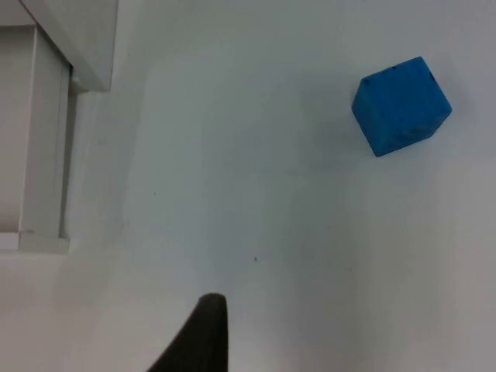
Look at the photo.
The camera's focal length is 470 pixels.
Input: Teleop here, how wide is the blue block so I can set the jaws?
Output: 68 mm
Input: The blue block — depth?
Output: 346 mm
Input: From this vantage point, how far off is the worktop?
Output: 387 mm
